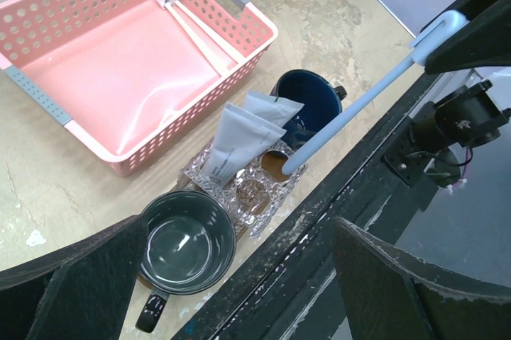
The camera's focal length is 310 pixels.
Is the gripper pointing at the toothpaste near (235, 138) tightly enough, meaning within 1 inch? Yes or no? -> No
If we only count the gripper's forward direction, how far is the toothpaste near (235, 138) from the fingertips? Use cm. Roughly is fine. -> 10 centimetres
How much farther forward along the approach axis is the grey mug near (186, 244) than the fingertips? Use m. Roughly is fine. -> 0.09 metres
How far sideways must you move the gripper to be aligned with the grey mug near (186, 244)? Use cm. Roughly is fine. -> 7 centimetres left
